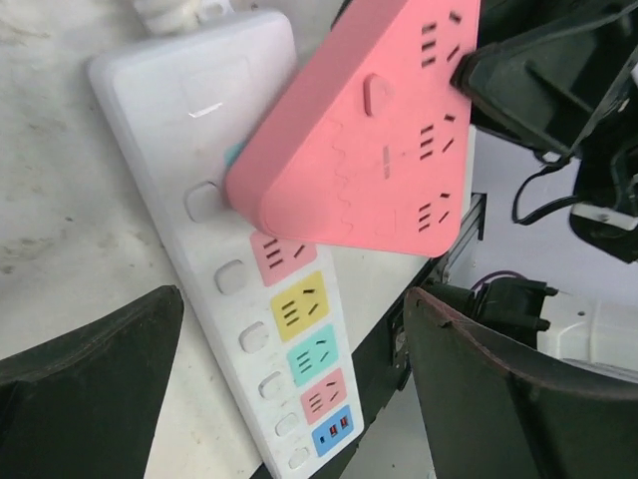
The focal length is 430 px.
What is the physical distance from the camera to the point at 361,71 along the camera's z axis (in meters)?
0.162

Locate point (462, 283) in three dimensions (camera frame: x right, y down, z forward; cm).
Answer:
(25.3, 7.9, 76.9)

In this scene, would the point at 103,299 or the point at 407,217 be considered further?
the point at 407,217

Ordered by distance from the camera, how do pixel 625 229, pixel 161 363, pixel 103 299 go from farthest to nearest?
1. pixel 625 229
2. pixel 103 299
3. pixel 161 363

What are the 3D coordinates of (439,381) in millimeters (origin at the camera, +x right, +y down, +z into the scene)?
(31, 36, 111)

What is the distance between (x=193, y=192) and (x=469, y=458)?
13.7 centimetres

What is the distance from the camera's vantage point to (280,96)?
185mm

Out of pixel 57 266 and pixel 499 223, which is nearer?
pixel 57 266

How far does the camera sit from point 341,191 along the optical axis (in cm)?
18.2

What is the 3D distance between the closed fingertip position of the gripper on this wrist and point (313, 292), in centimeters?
11.2

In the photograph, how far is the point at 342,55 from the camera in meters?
0.167

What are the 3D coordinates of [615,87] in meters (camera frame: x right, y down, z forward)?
(0.146, -0.075, 0.215)

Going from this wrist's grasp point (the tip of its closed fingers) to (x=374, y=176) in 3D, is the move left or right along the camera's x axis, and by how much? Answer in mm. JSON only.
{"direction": "right", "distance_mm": 34}

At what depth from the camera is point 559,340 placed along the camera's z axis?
44.9 centimetres

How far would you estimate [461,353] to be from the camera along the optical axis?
9.5 centimetres

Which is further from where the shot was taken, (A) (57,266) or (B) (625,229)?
(B) (625,229)

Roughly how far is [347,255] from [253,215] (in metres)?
0.213

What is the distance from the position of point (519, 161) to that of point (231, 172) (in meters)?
0.668

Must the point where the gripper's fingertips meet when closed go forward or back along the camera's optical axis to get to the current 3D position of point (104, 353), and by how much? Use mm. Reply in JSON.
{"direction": "back", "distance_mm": 57}

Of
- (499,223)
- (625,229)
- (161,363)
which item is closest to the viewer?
(161,363)

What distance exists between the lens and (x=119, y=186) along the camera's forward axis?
0.599 ft

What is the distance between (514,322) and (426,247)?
0.296m

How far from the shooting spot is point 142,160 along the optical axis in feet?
0.529

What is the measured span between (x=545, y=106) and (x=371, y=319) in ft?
0.917

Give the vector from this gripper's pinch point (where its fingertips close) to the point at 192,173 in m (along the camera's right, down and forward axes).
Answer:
(-0.042, -0.046, 0.026)

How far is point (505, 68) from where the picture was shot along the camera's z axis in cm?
18.8

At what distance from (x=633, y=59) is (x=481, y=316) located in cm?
33.4
